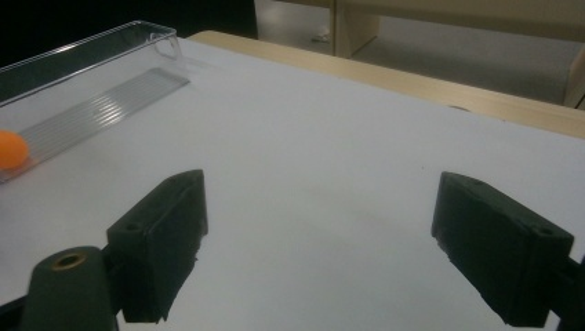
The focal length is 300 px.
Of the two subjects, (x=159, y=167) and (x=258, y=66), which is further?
(x=258, y=66)

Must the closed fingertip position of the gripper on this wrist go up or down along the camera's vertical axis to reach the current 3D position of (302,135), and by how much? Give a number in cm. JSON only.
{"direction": "up", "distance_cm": 3.9}

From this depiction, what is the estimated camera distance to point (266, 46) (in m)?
0.571

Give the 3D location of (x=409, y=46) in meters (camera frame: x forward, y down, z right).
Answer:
(2.019, -0.806, 0.792)

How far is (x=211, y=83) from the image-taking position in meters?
0.435

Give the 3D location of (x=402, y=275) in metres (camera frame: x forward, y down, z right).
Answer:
(0.211, 0.078, 0.078)

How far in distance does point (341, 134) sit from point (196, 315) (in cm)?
22.1

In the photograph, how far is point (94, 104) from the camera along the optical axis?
355 mm

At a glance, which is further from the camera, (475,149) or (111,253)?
(475,149)

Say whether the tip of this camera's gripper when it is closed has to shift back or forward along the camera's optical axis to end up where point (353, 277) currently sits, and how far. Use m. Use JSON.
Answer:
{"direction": "forward", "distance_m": 0.100}

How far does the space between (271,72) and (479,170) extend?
0.990 ft

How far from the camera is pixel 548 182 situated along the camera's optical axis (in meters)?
0.261

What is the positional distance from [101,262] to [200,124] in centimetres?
31.8

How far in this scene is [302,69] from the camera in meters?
0.447

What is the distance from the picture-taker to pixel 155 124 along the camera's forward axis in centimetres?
36.9

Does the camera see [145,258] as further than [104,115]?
No

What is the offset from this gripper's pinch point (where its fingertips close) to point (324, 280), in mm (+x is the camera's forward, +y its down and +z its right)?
(100, 75, 15)

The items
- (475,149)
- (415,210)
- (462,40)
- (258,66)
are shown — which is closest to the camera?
(415,210)

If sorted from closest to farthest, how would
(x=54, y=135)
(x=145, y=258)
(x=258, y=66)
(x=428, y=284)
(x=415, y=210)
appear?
(x=145, y=258), (x=428, y=284), (x=415, y=210), (x=54, y=135), (x=258, y=66)

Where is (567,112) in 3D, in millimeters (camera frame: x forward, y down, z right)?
(349, -62, 323)

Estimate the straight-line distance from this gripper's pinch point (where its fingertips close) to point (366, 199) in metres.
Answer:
0.162

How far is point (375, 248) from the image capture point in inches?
8.97

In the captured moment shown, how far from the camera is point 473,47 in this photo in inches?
76.56

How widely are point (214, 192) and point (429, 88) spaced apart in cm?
33.0

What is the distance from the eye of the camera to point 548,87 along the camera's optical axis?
1.549 metres

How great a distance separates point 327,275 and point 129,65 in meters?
0.334

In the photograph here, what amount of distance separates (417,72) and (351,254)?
1800mm
